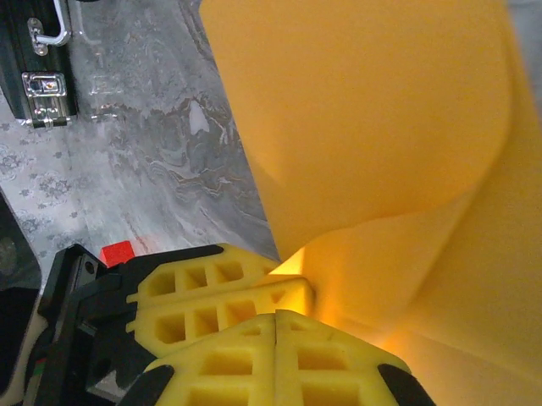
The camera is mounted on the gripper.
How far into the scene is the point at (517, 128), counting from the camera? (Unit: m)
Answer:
Depth: 0.068 m.
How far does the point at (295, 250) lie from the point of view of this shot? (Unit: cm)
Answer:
13.7 cm or so.
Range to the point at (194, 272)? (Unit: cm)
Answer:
Roughly 13.0 cm.
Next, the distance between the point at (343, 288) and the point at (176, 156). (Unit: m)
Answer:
Just about 0.139 m.
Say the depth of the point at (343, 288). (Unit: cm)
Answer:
11.9 cm, roughly.
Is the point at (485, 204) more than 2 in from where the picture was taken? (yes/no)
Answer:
yes
